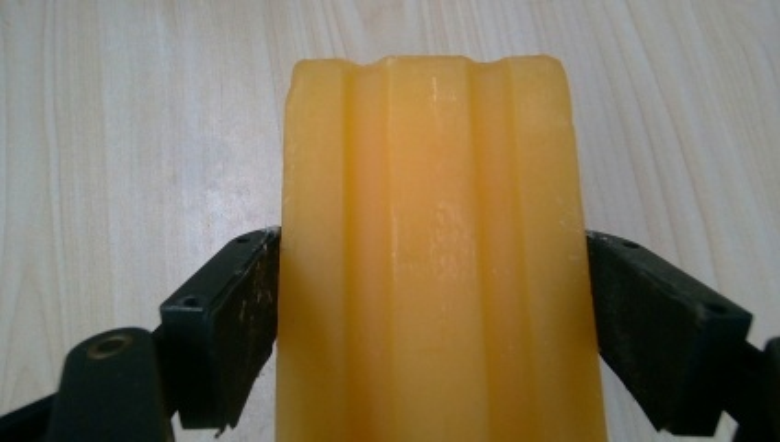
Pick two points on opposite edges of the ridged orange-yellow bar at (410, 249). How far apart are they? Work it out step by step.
Real size ≈ 6.0 cm
Opposite edges: (282, 249), (585, 249)
Size in pixels = 585 - 282 = 303 px
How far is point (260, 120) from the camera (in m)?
0.19
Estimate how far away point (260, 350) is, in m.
0.08
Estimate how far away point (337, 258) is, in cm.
9.4
